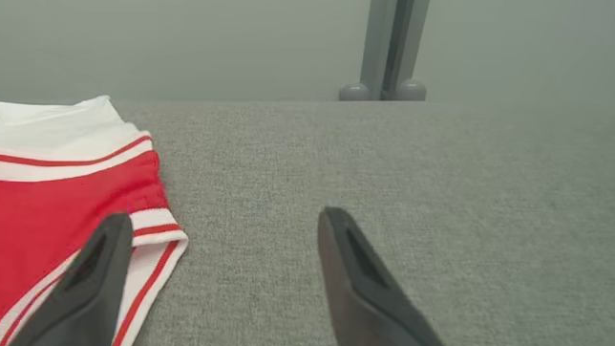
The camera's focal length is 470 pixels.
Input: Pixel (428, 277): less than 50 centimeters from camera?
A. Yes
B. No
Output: A
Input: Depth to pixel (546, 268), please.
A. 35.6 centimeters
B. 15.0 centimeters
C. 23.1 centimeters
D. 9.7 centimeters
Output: C
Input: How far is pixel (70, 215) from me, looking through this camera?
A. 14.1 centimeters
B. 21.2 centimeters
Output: B
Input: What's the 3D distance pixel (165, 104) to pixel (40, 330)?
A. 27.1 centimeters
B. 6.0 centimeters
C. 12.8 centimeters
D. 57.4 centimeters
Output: A
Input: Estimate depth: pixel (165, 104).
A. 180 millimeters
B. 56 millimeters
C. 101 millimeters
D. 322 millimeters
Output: D
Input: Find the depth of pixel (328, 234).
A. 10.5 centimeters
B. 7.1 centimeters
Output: A
